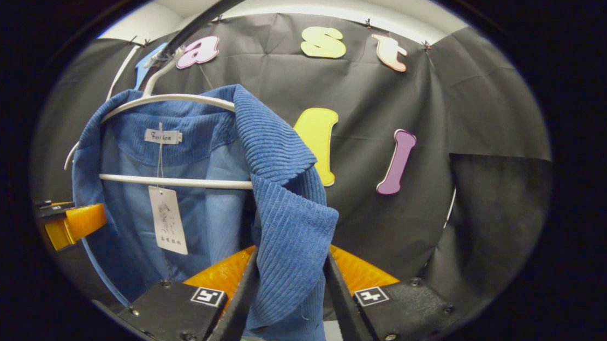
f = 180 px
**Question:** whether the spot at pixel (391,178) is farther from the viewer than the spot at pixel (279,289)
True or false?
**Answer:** true

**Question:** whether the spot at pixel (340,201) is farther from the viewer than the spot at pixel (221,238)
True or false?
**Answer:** true

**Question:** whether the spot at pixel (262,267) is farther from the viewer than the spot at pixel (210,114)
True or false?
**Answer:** false

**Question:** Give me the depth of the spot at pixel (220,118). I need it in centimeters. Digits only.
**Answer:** 14.7

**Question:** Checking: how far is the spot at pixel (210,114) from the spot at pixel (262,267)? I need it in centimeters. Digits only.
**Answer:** 15.7

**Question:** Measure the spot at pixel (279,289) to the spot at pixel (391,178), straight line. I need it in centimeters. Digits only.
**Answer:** 64.8

